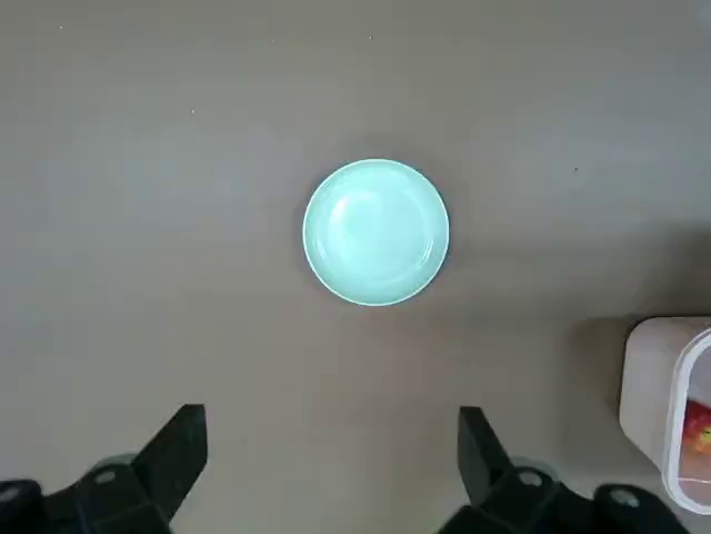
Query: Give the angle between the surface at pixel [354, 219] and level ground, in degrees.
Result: 3 deg.
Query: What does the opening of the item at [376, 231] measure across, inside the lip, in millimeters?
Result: 183 mm.
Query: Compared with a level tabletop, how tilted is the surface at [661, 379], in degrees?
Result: 79 deg.
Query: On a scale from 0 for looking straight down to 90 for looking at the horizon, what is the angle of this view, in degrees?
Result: 7 deg.
